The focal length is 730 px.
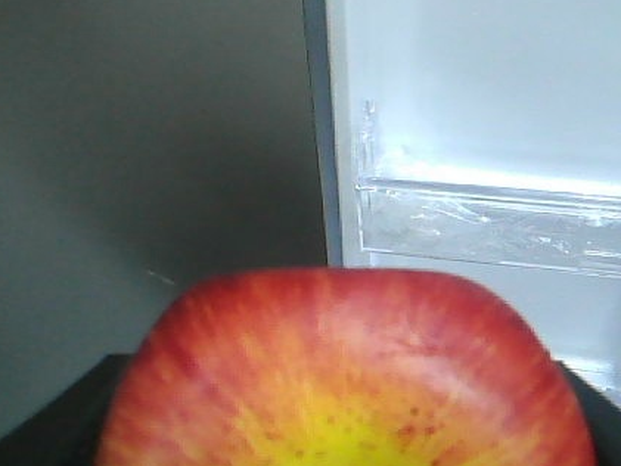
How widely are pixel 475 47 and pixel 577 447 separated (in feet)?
1.365

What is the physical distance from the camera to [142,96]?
1708 millimetres

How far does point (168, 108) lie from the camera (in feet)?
5.497

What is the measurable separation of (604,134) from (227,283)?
47.1 centimetres

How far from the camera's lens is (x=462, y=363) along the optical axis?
0.091 metres

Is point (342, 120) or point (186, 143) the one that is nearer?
point (342, 120)

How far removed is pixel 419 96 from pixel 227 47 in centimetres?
137.3

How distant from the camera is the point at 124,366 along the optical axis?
10.3 centimetres

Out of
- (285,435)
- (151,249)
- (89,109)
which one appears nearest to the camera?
(285,435)

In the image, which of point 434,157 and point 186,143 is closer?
point 434,157

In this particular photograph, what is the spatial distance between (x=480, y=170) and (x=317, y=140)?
0.413 feet

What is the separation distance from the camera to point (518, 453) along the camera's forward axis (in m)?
0.088

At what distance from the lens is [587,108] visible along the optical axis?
495mm

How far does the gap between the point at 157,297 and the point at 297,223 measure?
30.1cm

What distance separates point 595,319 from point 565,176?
0.208 metres

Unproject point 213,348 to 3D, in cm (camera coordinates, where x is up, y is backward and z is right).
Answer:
(-1.4, -9.2, -1.2)

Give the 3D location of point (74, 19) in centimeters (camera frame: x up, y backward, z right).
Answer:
(55.2, -192.1, -60.8)

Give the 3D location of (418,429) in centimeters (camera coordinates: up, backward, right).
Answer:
(-2.4, -8.8, 1.3)

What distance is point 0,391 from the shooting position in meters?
1.246

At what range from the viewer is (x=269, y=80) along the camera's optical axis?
1717 millimetres

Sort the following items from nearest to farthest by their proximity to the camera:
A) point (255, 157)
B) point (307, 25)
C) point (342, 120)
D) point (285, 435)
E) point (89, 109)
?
point (285, 435) < point (307, 25) < point (342, 120) < point (255, 157) < point (89, 109)

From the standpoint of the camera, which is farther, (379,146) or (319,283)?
(379,146)

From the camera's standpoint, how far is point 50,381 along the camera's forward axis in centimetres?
125.2
